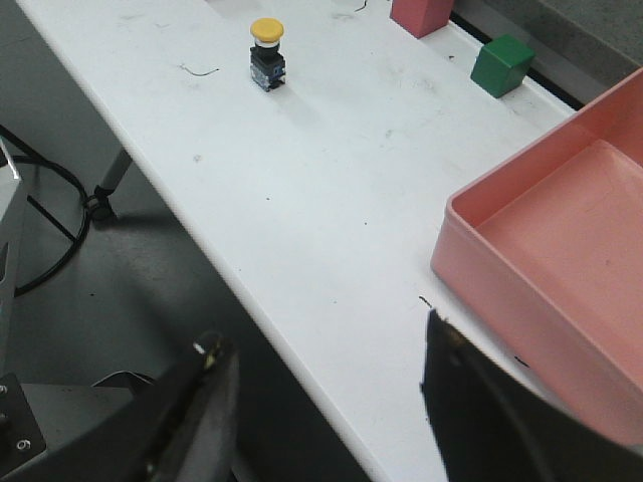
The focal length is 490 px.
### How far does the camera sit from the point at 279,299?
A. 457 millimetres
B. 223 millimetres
A. 457 millimetres

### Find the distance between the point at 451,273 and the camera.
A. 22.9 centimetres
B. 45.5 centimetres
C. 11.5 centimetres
B. 45.5 centimetres

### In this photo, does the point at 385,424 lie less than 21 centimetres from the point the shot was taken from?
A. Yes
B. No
B. No

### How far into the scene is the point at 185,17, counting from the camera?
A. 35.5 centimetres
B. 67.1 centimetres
B. 67.1 centimetres

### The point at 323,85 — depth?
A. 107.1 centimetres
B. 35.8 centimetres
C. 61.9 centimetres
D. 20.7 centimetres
C. 61.9 centimetres

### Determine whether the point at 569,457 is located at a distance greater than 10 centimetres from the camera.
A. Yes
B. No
B. No

